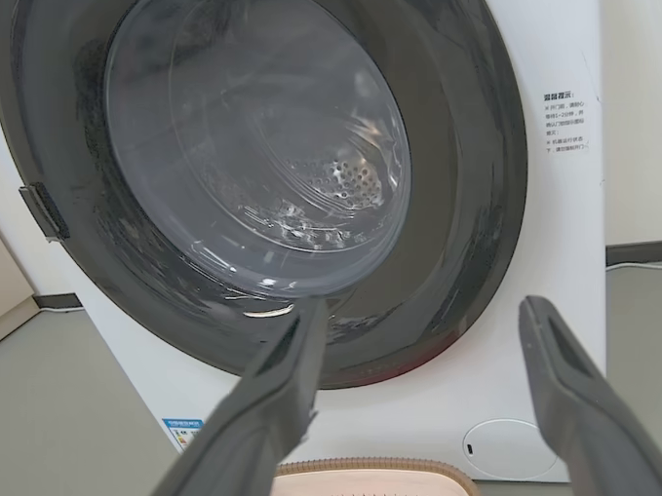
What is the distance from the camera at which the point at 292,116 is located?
434mm

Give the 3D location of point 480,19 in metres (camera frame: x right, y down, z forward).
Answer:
(0.095, -0.148, 0.291)

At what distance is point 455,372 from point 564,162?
25.4cm

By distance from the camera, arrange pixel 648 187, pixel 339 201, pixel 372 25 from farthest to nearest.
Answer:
pixel 648 187
pixel 339 201
pixel 372 25

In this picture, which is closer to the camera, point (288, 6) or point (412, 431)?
point (288, 6)

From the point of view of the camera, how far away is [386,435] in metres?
0.58

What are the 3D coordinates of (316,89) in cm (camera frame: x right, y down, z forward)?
(-1.2, -13.4, 40.6)

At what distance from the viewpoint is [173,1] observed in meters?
0.39

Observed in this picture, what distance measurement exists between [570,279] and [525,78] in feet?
0.61

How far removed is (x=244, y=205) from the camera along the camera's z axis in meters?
0.51

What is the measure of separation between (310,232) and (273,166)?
2.97 inches

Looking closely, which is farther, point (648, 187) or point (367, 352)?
point (648, 187)

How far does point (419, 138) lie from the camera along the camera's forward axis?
0.36 meters

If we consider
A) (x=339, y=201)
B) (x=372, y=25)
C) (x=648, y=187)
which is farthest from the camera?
(x=648, y=187)

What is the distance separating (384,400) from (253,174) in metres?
0.29

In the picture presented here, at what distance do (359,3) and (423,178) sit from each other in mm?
135

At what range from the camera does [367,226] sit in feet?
1.49

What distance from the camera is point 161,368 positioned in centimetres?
64.8

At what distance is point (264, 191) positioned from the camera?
19.44 inches

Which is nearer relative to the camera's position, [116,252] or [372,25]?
[372,25]

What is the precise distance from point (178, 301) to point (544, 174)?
39.9cm

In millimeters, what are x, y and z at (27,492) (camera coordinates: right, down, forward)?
(-491, 399, 864)

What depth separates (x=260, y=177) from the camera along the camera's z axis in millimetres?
487
